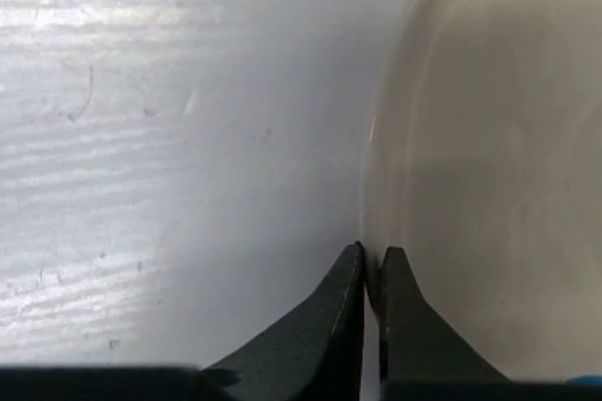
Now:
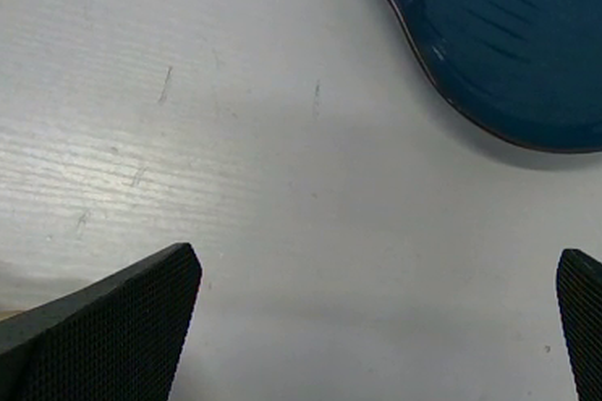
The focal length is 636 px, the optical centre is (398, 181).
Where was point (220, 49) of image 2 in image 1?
out of view
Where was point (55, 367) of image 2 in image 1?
on the gripper
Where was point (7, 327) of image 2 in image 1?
on the gripper
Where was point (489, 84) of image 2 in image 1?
out of view
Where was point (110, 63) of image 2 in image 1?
out of view
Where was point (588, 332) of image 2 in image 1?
on the gripper
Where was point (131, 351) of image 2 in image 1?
on the gripper
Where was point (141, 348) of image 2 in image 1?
on the gripper
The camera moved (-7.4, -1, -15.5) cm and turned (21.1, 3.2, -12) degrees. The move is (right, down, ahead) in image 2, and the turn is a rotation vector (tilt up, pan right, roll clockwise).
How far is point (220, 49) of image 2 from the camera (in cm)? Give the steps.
In image 1: out of view, so can't triangulate
Depth ≈ 27.5 cm
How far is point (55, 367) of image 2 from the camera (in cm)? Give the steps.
In image 1: it moves with the camera, so can't triangulate
Depth ≈ 8.9 cm
